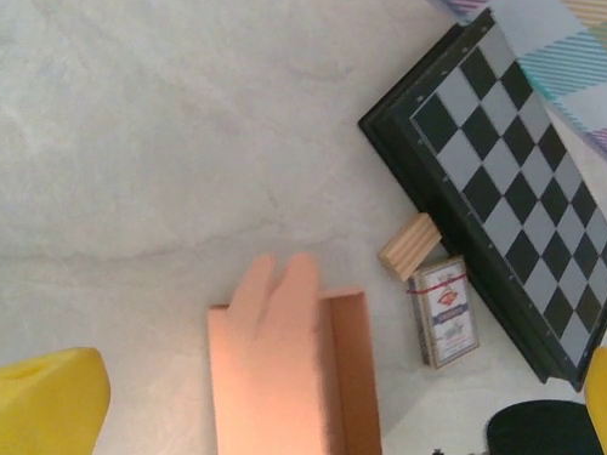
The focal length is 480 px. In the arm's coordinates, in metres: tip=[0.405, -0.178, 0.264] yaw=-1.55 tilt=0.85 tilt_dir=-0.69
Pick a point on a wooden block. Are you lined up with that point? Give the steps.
Wooden block: at (409, 245)
Going straight down, the gripper lands at: (101, 303)
Offset right in the picture ≈ 0.233 m
Offset up in the picture ≈ 0.039 m
Picture right, in the arm's axes = (cos(yaw), sin(yaw)) = (cos(-1.55), sin(-1.55)) = (0.021, -1.000)
Picture up, in the arm's axes = (-sin(yaw), cos(yaw)) = (1.000, 0.021)
Move = offset right × picture right + offset up × picture up = 0.233 × (0.021, -1.000) + 0.039 × (1.000, 0.021) = (0.044, -0.232) m
Goal = tip + move = (0.405, -0.178) + (0.044, -0.232) = (0.449, -0.410) m
Length of the move = √(0.044² + (-0.232)²) = 0.236 m
Lined up (within 0.02 m)? 0.236 ≥ 0.02, so no
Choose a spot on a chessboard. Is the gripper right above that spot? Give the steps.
Chessboard: at (508, 181)
Going straight down, the gripper lands at: (101, 303)
Offset right in the picture ≈ 0.332 m
Offset up in the picture ≈ 0.099 m
Picture right, in the arm's axes = (cos(yaw), sin(yaw)) = (cos(-1.55), sin(-1.55)) = (0.021, -1.000)
Picture up, in the arm's axes = (-sin(yaw), cos(yaw)) = (1.000, 0.021)
Move = offset right × picture right + offset up × picture up = 0.332 × (0.021, -1.000) + 0.099 × (1.000, 0.021) = (0.106, -0.330) m
Goal = tip + move = (0.405, -0.178) + (0.106, -0.330) = (0.511, -0.508) m
Length of the move = √(0.106² + (-0.330)²) = 0.347 m
Lined up (within 0.02 m)? 0.347 ≥ 0.02, so no
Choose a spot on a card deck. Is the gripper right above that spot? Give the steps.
Card deck: at (443, 311)
Going straight down, the gripper lands at: (101, 303)
Offset right in the picture ≈ 0.269 m
Offset up in the picture ≈ -0.018 m
Picture right, in the arm's axes = (cos(yaw), sin(yaw)) = (cos(-1.55), sin(-1.55)) = (0.021, -1.000)
Picture up, in the arm's axes = (-sin(yaw), cos(yaw)) = (1.000, 0.021)
Move = offset right × picture right + offset up × picture up = 0.269 × (0.021, -1.000) + (-0.018) × (1.000, 0.021) = (-0.012, -0.269) m
Goal = tip + move = (0.405, -0.178) + (-0.012, -0.269) = (0.393, -0.447) m
Length of the move = √((-0.012)² + (-0.269)²) = 0.269 m
Lined up (within 0.02 m)? 0.269 ≥ 0.02, so no
